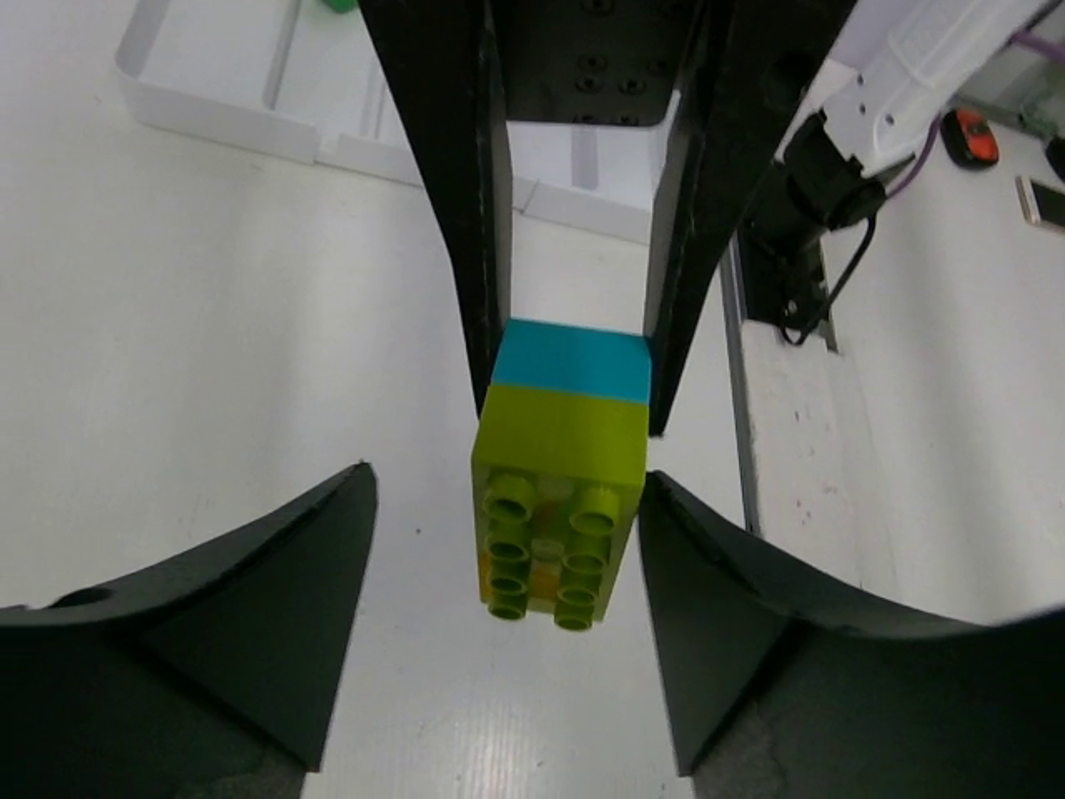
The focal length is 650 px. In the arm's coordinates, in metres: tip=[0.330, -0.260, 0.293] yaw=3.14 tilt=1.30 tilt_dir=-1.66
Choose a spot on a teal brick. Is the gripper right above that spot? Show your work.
Teal brick: at (574, 358)
Going straight down, the gripper lands at: (504, 481)
Offset right in the image ~ 0.007 m
Offset up in the image ~ 0.017 m
Image right, in the arm's axes = (cos(yaw), sin(yaw)) = (cos(3.14), sin(3.14)) = (-1.000, 0.002)
Image up, in the arm's axes = (-sin(yaw), cos(yaw)) = (-0.002, -1.000)
Move = offset right * image right + offset up * image up = 0.007 * (-1.000, 0.002) + 0.017 * (-0.002, -1.000) = (-0.007, -0.017) m
Target = tip + move = (0.330, -0.260) + (-0.007, -0.017) = (0.323, -0.277) m
Length of the move = sqrt((-0.007)**2 + (-0.017)**2) = 0.018 m
Lined up (within 0.02 m)? 0.018 < 0.02, so yes
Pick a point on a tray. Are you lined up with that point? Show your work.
Tray: at (217, 104)
Going straight down, the gripper lands at: (504, 481)
Offset right in the image ~ -0.154 m
Offset up in the image ~ 0.322 m
Image right, in the arm's axes = (cos(yaw), sin(yaw)) = (cos(3.14), sin(3.14)) = (-1.000, 0.002)
Image up, in the arm's axes = (-sin(yaw), cos(yaw)) = (-0.002, -1.000)
Move = offset right * image right + offset up * image up = -0.154 * (-1.000, 0.002) + 0.322 * (-0.002, -1.000) = (0.153, -0.322) m
Target = tip + move = (0.330, -0.260) + (0.153, -0.322) = (0.483, -0.582) m
Length of the move = sqrt(0.153**2 + (-0.322)**2) = 0.357 m
Lined up (within 0.02 m)? 0.357 >= 0.02, so no
